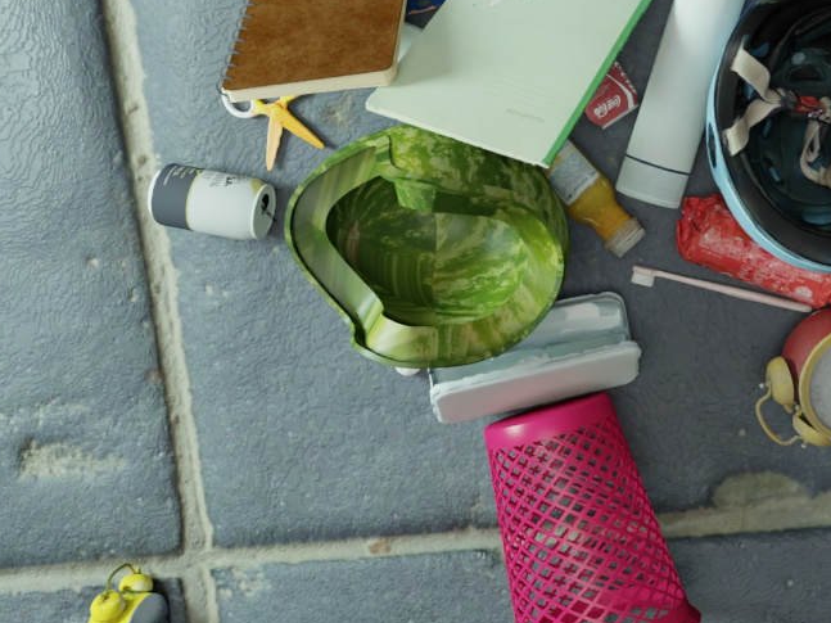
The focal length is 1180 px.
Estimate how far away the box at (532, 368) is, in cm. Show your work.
Opposite edges: (428, 394), (635, 341)
True size across the view: about 20.5 cm
Size in the image = sqrt((635 - 428)^2 + (394 - 341)^2) = 214 px
Distance = focal length * true size / size in the image = 1180 * 20.5 / 214 = 113.0 cm
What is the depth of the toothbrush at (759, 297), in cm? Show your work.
Opposite edges: (631, 276), (809, 305)
True size across the view: about 17.9 cm
Size in the image = sqrt((809 - 631)^2 + (305 - 276)^2) = 180 px
Distance = focal length * true size / size in the image = 1180 * 17.9 / 180 = 117.3 cm
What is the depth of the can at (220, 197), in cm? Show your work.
Opposite edges: (149, 191), (275, 214)
True size across the view: about 13.1 cm
Size in the image = sqrt((275 - 149)^2 + (214 - 191)^2) = 128 px
Distance = focal length * true size / size in the image = 1180 * 13.1 / 128 = 120.8 cm
